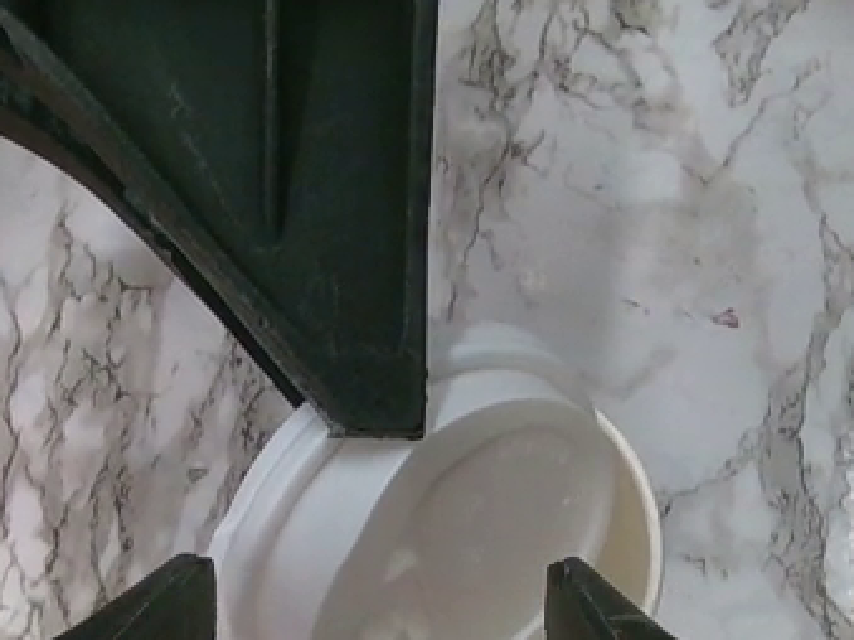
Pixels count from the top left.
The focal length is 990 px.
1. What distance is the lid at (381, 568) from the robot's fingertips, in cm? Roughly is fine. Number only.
2
